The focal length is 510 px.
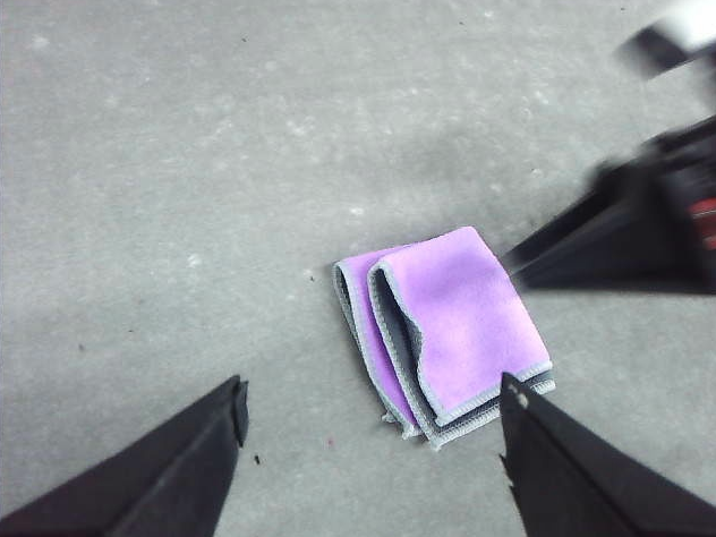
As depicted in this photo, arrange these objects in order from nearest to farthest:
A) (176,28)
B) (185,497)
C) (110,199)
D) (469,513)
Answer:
(185,497) < (469,513) < (110,199) < (176,28)

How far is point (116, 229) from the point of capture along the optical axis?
1.169ft

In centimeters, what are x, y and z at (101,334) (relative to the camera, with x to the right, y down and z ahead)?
(-15.7, 4.1, 32.2)

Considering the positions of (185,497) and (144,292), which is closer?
(185,497)

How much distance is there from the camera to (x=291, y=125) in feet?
1.411

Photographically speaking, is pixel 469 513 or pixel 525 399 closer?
pixel 525 399

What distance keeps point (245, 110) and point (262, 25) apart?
0.107 metres

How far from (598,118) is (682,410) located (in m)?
0.289

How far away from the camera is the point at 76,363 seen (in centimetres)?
31.1

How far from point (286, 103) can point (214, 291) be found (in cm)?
18.4

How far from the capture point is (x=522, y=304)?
1.158ft

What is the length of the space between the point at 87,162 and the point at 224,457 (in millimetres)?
333

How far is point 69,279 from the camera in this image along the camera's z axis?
334 mm

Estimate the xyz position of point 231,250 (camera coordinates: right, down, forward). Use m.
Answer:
(-0.089, -0.012, 0.365)

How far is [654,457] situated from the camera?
35.1cm

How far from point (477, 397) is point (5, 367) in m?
0.280

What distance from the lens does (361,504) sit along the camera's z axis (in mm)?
303

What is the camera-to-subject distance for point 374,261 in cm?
35.3

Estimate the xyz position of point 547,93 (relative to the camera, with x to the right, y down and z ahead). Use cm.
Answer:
(19.0, -17.6, 51.3)

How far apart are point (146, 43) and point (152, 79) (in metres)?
0.042

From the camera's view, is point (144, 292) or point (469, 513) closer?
point (469, 513)

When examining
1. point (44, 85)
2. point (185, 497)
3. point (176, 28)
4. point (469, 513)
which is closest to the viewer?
point (185, 497)

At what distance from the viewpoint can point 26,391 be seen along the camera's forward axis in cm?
29.9
